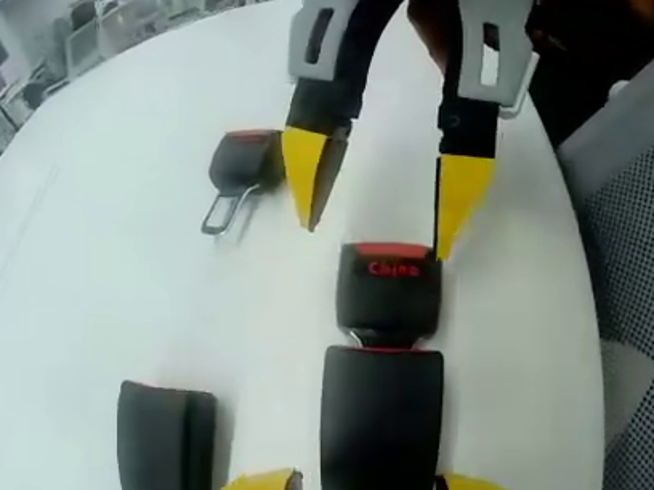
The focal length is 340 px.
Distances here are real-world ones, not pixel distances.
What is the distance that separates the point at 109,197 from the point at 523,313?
33.4 cm

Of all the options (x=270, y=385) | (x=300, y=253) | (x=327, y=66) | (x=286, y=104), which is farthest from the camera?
(x=286, y=104)

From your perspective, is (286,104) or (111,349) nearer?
(111,349)

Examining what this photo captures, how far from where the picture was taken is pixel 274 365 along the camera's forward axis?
166 mm

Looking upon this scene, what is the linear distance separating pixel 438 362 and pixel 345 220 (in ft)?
0.353

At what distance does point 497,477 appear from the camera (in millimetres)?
119

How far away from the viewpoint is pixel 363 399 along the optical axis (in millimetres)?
124

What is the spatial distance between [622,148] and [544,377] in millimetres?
172

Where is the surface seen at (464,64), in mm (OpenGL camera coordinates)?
(49, 71, -109)

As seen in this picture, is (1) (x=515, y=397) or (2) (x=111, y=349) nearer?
(1) (x=515, y=397)

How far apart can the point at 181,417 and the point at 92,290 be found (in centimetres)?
14.5

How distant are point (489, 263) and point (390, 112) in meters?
0.149

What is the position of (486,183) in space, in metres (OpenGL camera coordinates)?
(0.060, 0.026, -0.119)

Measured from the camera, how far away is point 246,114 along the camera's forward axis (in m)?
0.285

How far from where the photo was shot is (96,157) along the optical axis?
1.019 feet

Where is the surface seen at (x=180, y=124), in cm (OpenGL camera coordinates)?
(-14.4, 12.4, -30.0)

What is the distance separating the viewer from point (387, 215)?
205 mm

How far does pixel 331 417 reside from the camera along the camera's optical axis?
12.5 cm

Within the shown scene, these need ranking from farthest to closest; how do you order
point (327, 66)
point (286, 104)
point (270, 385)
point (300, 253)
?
point (286, 104)
point (300, 253)
point (270, 385)
point (327, 66)

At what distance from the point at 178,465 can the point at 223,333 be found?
7.7 centimetres

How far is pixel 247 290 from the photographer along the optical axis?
19.2 cm

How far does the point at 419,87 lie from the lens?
277 mm

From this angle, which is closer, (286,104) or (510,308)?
(510,308)
